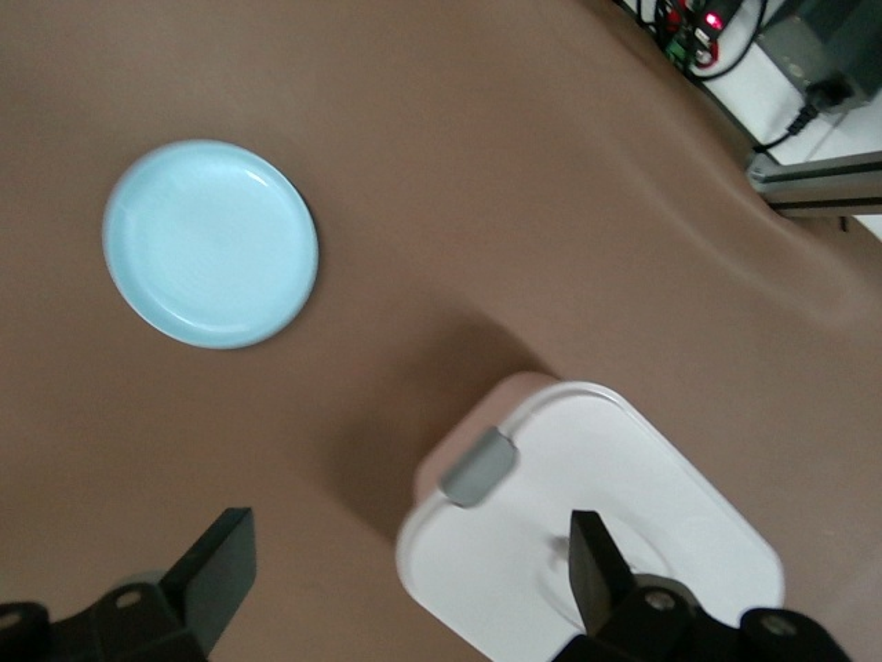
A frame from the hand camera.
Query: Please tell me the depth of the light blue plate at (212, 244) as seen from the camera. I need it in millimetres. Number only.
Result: 498
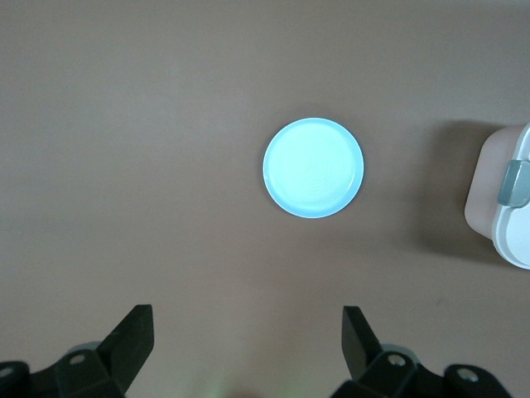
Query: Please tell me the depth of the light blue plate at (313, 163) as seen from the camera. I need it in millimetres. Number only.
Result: 606
